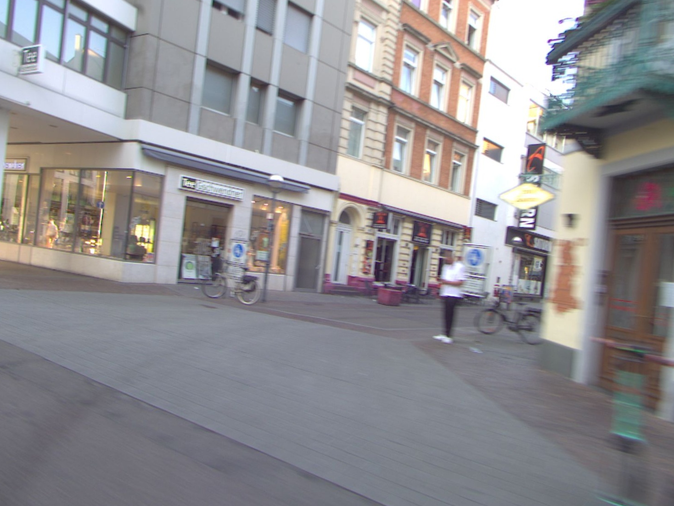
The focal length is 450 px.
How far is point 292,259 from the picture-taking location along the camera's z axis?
58.3 ft

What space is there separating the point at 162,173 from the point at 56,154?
4.31 meters

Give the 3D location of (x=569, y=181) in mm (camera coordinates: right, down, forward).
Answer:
(3932, -1157, 7813)

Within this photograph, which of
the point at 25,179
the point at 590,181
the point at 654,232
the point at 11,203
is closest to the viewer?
the point at 654,232

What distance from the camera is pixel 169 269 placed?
1437 centimetres

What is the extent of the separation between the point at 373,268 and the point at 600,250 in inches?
573

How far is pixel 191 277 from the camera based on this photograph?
50.2ft

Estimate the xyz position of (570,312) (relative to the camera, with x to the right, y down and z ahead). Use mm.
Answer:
(3785, 929, 7421)

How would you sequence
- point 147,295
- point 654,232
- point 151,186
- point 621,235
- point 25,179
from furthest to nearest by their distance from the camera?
point 25,179
point 151,186
point 147,295
point 621,235
point 654,232

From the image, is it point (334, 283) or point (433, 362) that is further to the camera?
point (334, 283)

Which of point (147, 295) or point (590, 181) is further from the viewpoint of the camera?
point (147, 295)

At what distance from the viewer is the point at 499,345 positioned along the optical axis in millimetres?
9919

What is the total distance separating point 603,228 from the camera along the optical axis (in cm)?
694

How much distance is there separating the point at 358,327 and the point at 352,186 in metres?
10.1

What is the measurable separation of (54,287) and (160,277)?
3.31 meters

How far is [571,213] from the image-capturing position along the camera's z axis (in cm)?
767

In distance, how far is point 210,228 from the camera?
2086 centimetres

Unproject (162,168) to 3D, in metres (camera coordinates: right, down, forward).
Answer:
(-5.44, -2.52, 14.10)

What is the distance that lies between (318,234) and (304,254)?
3.22 feet

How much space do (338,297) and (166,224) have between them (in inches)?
299

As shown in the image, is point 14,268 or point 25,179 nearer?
point 14,268

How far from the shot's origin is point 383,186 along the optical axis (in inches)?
833

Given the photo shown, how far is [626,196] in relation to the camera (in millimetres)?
7039
